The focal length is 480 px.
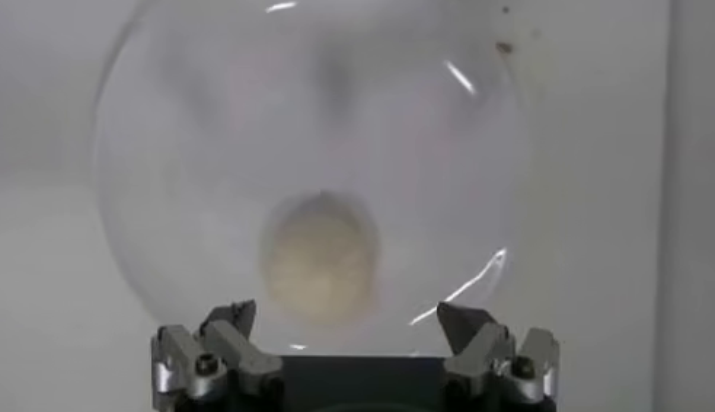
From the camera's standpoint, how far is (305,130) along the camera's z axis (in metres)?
0.363

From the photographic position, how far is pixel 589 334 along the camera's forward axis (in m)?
0.428

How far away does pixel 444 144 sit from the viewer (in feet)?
1.273

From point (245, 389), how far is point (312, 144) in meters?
0.242

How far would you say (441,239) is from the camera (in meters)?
0.393

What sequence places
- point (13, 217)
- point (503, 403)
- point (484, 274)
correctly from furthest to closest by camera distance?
point (484, 274), point (13, 217), point (503, 403)

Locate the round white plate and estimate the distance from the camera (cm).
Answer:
[176, 118], 33.6 cm

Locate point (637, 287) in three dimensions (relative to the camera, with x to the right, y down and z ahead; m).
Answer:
(0.245, 0.071, 0.435)

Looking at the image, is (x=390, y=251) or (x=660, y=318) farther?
(x=660, y=318)

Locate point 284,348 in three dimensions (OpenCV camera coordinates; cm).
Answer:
(-5.7, 11.0, 36.9)

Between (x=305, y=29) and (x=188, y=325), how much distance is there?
0.777 feet

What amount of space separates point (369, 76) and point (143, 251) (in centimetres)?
21.4

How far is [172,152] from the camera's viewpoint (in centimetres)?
33.8

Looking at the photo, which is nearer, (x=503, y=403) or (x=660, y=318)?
(x=503, y=403)

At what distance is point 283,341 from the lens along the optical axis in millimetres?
368

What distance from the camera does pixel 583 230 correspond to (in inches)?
16.57

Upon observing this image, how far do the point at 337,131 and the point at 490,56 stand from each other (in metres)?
0.141

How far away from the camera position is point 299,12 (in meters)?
0.350
